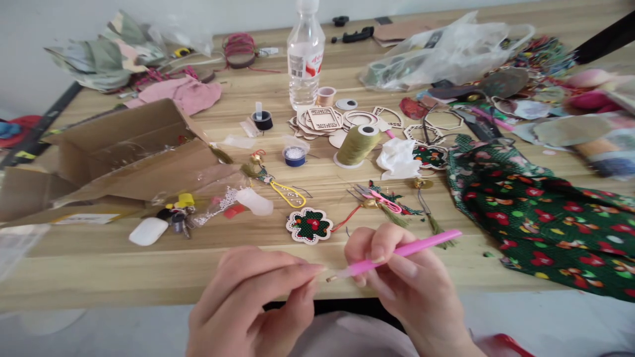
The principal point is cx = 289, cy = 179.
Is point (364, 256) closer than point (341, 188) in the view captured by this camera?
Yes

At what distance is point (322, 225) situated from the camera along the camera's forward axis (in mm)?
276

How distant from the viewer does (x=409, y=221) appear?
0.27m

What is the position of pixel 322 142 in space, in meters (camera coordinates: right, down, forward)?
(0.078, -0.116, 0.361)

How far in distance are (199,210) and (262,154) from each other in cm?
20.2

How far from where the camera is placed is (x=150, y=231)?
28.3 cm

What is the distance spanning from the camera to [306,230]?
0.27m

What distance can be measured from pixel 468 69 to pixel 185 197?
0.73 meters

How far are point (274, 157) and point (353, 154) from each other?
16.8 centimetres

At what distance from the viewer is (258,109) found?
357 mm

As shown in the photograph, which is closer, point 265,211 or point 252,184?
point 265,211

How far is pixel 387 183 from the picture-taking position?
30.6 cm

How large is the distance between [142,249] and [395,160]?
1.677 ft

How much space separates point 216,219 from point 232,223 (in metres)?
0.03

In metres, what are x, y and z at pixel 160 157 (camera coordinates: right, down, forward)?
(-0.162, -0.036, 0.193)

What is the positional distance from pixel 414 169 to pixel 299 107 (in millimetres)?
301

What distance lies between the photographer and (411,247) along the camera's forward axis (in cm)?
12.1

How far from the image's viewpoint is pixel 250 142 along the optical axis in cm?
37.9

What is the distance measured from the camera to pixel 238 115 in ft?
1.38

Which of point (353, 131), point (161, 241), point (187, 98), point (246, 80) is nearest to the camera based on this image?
point (353, 131)

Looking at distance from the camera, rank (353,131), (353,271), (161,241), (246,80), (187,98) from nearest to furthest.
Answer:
(353,271)
(353,131)
(161,241)
(187,98)
(246,80)

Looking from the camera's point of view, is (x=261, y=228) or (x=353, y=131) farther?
(x=261, y=228)

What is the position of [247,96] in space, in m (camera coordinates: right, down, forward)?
(-0.124, -0.327, 0.459)
